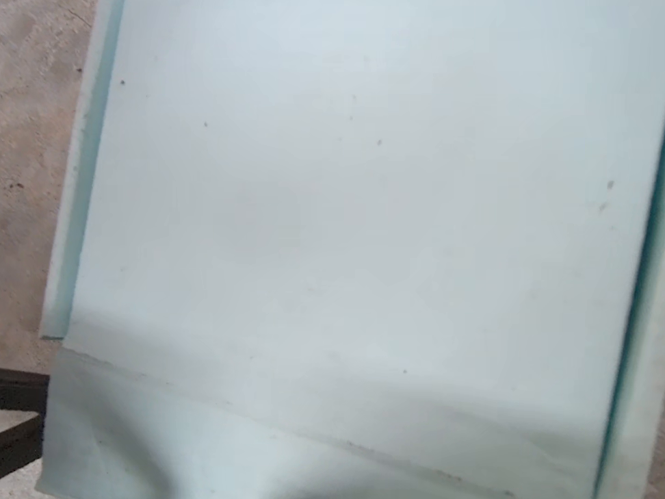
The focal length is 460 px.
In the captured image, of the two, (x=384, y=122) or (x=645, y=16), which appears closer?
(x=645, y=16)

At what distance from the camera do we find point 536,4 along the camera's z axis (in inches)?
3.66

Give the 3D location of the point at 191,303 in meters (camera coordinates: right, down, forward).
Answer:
(-0.034, 0.014, 0.122)

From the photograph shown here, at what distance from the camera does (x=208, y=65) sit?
0.131 meters

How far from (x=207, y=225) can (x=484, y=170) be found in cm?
6.9

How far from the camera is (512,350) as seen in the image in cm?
8.3

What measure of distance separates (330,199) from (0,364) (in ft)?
0.628

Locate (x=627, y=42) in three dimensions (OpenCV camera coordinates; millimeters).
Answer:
(54, -35, 83)

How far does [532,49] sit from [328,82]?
0.149ft

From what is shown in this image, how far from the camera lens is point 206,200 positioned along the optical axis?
12.5 centimetres

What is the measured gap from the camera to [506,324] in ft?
0.276

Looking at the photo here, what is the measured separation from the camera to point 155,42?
14.1 centimetres

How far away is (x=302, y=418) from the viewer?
0.335 feet

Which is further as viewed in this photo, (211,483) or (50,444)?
(50,444)

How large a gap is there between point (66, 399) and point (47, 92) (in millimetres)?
145

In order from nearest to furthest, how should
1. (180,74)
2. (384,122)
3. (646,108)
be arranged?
(646,108), (384,122), (180,74)

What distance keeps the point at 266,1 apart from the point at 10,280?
173 mm

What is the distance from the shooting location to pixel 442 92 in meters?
0.099

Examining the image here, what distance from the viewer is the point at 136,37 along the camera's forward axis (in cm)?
14.5

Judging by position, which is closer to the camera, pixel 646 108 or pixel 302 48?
pixel 646 108

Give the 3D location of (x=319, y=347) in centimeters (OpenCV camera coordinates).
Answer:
(-0.2, 2.1, 10.3)

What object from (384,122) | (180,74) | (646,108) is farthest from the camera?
(180,74)
